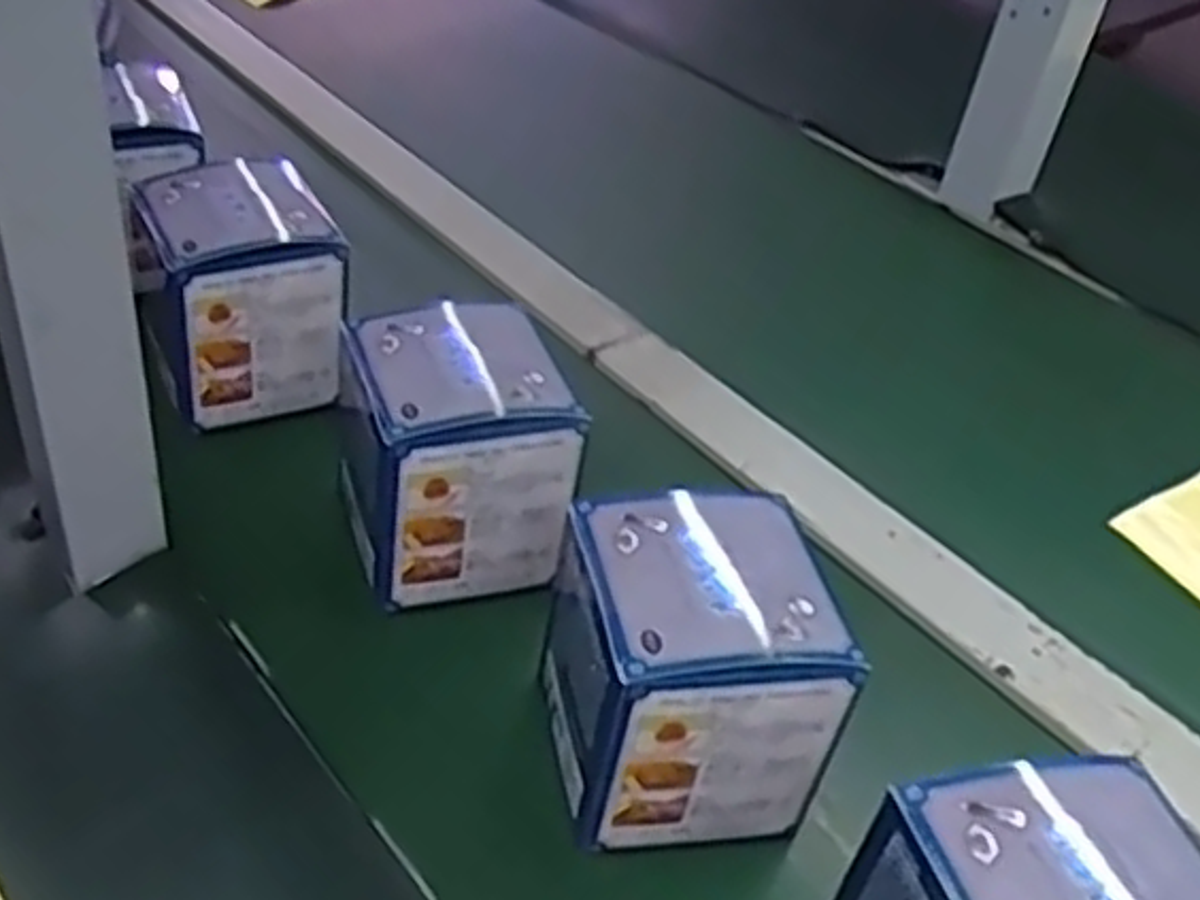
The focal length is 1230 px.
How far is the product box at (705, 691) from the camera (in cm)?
42.8
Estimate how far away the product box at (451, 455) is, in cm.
50.5
